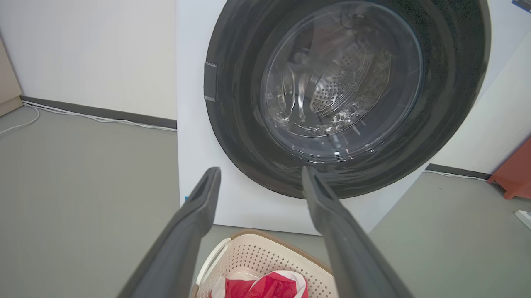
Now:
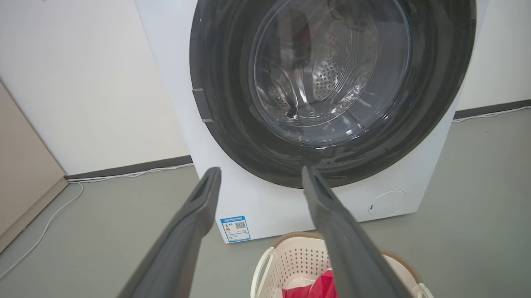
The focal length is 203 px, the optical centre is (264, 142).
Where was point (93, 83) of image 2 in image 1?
[86, 9]
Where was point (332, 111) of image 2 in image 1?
[328, 129]
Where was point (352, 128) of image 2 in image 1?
[340, 151]
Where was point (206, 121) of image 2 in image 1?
[208, 98]
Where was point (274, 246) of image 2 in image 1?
[232, 238]
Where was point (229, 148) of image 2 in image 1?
[219, 131]
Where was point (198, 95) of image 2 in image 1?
[209, 71]
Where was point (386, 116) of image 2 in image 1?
[372, 150]
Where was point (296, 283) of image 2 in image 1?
[239, 276]
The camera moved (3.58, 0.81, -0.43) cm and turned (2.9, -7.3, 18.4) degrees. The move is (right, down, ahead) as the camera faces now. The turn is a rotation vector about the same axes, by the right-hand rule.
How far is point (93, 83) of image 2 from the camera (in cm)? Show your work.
In image 1: (86, 9)
Lens distortion: too large to triangulate
Estimated depth ≈ 87.6 cm
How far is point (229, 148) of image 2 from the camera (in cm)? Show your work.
In image 1: (219, 131)
Lens distortion: small
With the camera's turn undone = (219, 131) rotated by (-2.9, 7.3, -18.4) degrees = (246, 152)
Shift in x = 246 - 229 = 17 px
Pixels from centre = 246 - 264 = -18 px
Depth = (focal length · move right - pixels from centre · move ahead) / shift = (203 · 3.58 - (-18) · (-0.43)) / 17 = (726.74 - 7.74) / 17 = 719 / 17 = 42.3 cm
